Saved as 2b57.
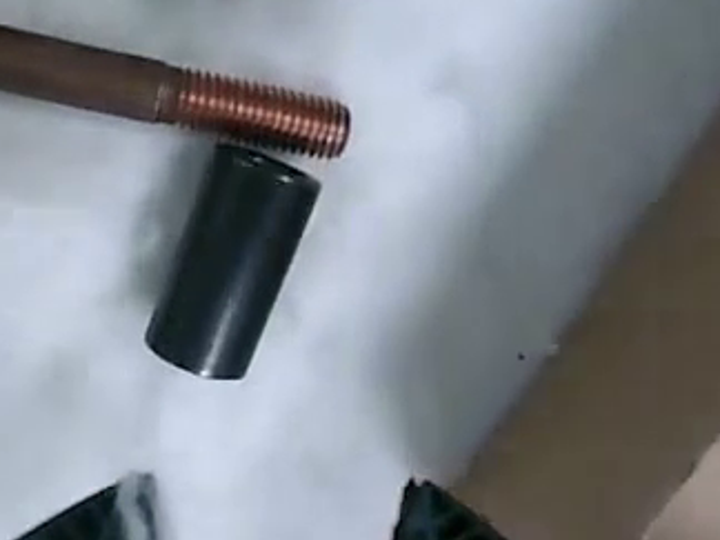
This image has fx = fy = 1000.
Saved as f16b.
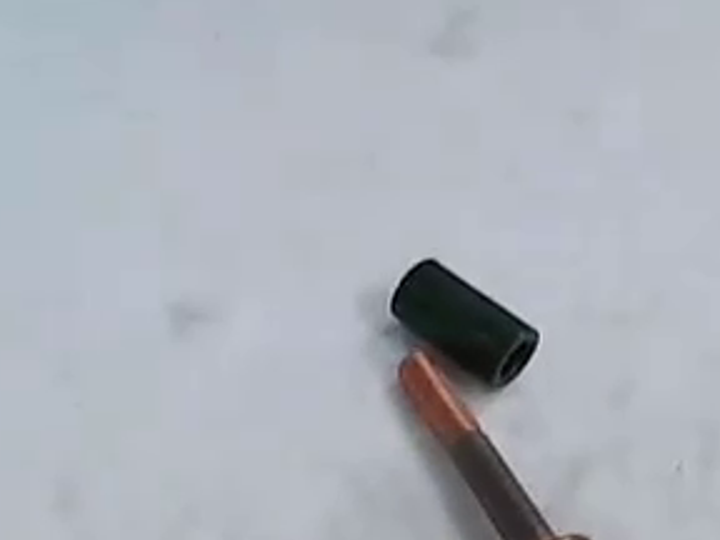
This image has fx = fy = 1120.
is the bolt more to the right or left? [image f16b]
Right.
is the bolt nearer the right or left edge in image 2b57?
Left.
